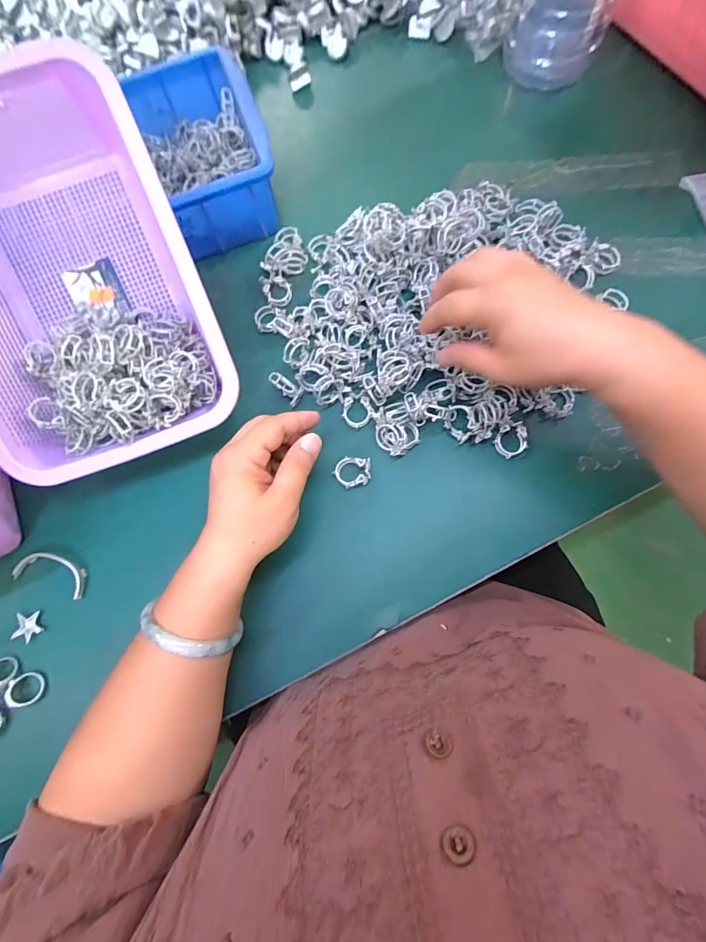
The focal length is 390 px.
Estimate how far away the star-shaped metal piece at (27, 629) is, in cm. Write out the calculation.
Endpoints: (14, 631), (44, 630)
True span ≈ 2.5 cm
Span in the image = √((44 - 14)² + (631 - 630)²) = 30 px
Distance from the camera = focal length × true span / span in the image = 390 × 2.5 / 30 = 32.5 cm
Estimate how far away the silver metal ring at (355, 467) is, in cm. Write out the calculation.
Endpoints: (332, 473), (371, 473)
True span ≈ 3.3 cm
Span in the image = 371 - 332 = 39 px
Distance from the camera = focal length × true span / span in the image = 390 × 3.3 / 39 = 33.0 cm
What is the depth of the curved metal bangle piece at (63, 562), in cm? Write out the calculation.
Endpoints: (15, 566), (85, 590)
True span ≈ 6.3 cm
Span in the image = √((85 - 15)² + (590 - 566)²) = 74 px
Distance from the camera = focal length × true span / span in the image = 390 × 6.3 / 74 = 33.2 cm
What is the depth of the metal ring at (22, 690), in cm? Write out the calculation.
Endpoints: (4, 691), (45, 691)
True span ≈ 3.3 cm
Span in the image = 45 - 4 = 41 px
Distance from the camera = focal length × true span / span in the image = 390 × 3.3 / 41 = 31.4 cm
